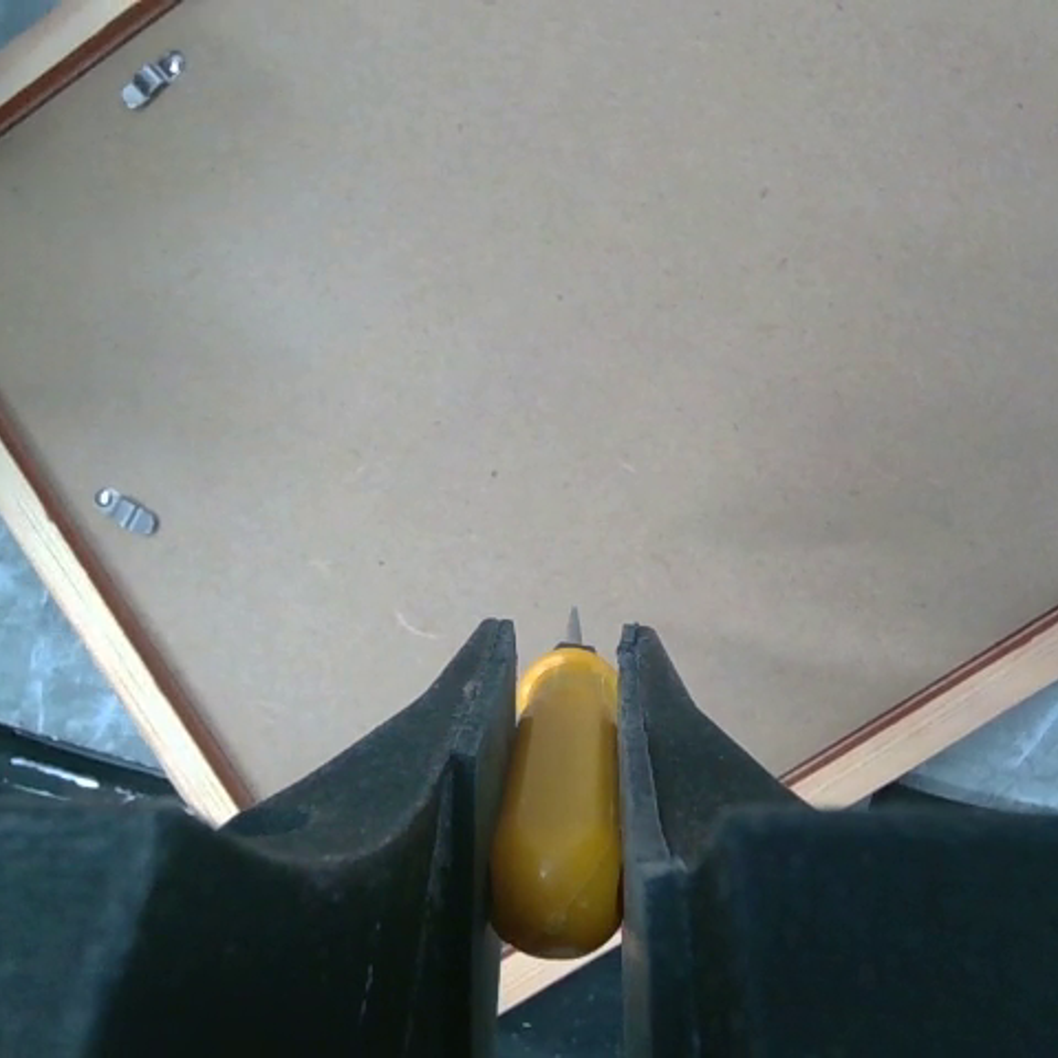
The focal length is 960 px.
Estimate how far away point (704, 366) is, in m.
0.29
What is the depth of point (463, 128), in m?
0.29
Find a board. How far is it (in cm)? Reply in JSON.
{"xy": [710, 320], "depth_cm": 28.9}
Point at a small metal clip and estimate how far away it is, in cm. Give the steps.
Location: (133, 516)
Edge pixels: (98, 491), (155, 532)
Span in the image = sqrt((155 - 98)**2 + (532 - 491)**2) = 70 px
Actual span ~ 2.3 cm
Distance = focal length * actual span / span in the image = 960 * 2.3 / 70 = 31.5 cm
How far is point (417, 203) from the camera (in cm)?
29.4
